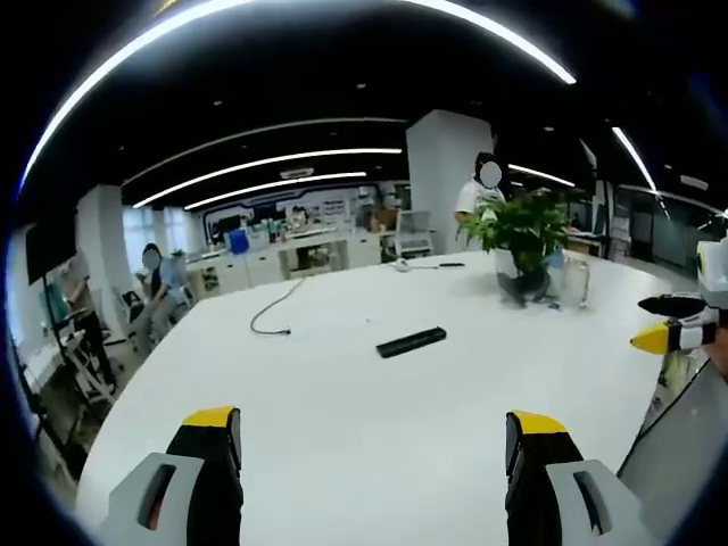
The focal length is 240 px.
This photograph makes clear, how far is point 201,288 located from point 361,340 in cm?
297.0

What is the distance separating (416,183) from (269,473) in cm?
362.1

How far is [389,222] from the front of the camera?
2867 mm

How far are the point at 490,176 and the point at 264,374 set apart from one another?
167.3 cm

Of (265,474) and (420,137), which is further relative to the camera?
(420,137)

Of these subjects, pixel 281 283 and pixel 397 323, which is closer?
pixel 397 323

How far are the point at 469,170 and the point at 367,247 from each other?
5.456 feet

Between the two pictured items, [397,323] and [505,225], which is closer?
[397,323]

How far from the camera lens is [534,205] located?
23.82 inches

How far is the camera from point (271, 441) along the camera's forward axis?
26.1cm

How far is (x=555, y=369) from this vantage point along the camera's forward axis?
1.066 feet

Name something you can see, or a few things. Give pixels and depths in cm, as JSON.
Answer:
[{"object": "long white table", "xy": [341, 387], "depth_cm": 37.4}, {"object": "remote", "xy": [412, 340], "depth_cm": 47.8}]

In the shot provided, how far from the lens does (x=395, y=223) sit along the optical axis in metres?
2.828

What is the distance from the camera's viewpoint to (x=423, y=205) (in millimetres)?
3210

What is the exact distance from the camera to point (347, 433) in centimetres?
28.0

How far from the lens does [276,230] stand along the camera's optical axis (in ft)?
10.162

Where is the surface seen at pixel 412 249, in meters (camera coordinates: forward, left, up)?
(2.722, -0.414, 0.477)

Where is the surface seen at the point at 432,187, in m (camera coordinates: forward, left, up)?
(2.920, -0.748, 1.378)
